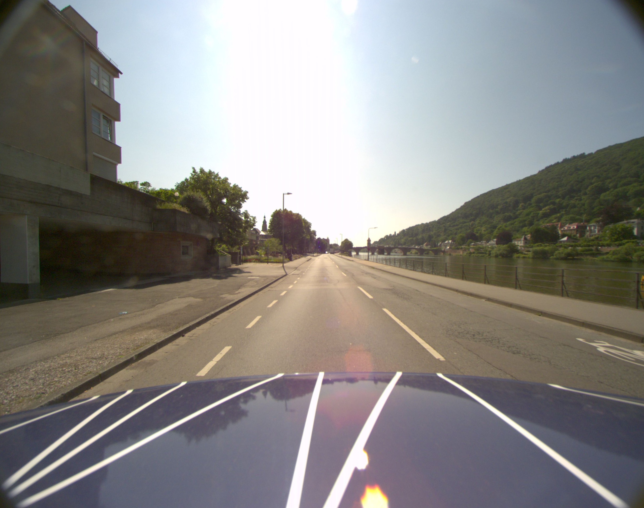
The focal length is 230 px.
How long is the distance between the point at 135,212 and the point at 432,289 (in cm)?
1524

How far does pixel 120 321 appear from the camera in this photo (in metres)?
5.53

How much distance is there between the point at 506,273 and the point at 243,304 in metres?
12.0

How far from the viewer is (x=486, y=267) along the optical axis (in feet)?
40.7

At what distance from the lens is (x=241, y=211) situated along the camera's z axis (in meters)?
20.1

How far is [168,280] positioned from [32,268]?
5.87 meters

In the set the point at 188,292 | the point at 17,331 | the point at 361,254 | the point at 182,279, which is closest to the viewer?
the point at 17,331

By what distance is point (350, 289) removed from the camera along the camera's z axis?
10785mm

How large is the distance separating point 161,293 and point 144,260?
528cm

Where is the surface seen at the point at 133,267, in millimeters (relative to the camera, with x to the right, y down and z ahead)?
(-10359, 764, 12575)

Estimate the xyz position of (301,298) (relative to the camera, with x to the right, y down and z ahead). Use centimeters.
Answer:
(-78, 172, 878)

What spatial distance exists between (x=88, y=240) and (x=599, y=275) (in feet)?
70.8

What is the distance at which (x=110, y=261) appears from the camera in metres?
12.2

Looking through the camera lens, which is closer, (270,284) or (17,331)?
(17,331)

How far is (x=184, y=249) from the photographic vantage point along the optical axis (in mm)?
15680

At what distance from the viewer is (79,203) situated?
328 inches

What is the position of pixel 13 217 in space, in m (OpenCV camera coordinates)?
(-8.72, -1.04, 6.52)

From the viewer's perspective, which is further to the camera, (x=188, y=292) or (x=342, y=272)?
(x=342, y=272)

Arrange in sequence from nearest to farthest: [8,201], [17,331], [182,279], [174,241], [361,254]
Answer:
[17,331]
[8,201]
[182,279]
[174,241]
[361,254]

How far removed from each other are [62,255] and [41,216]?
6869 mm

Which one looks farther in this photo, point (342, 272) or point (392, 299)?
point (342, 272)

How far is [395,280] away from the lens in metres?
15.6

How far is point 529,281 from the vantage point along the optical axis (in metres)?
9.77
